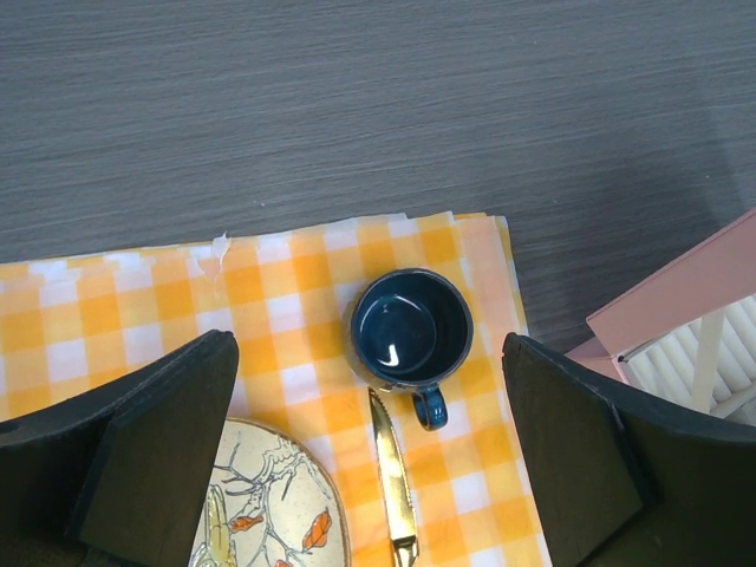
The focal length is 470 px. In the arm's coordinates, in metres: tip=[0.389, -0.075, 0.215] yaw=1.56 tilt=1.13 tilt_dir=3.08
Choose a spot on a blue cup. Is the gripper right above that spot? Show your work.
Blue cup: at (410, 321)
Where the gripper would land: (339, 376)
Gap right in the picture ~ 0.052 m
Gap up in the picture ~ 0.041 m
Picture right, in the arm's axes = (cos(yaw), sin(yaw)) = (cos(1.56), sin(1.56)) = (0.011, 1.000)
Picture up, in the arm's axes = (-sin(yaw), cos(yaw)) = (-1.000, 0.011)
Move = gap right * picture right + gap up * picture up = 0.052 * (0.011, 1.000) + 0.041 * (-1.000, 0.011) = (-0.040, 0.052) m
Target = tip + move = (0.389, -0.075) + (-0.040, 0.052) = (0.349, -0.023) m
Length of the move = sqrt((-0.040)**2 + 0.052**2) = 0.066 m
Lined up (within 0.02 m)? 0.066 >= 0.02, so no
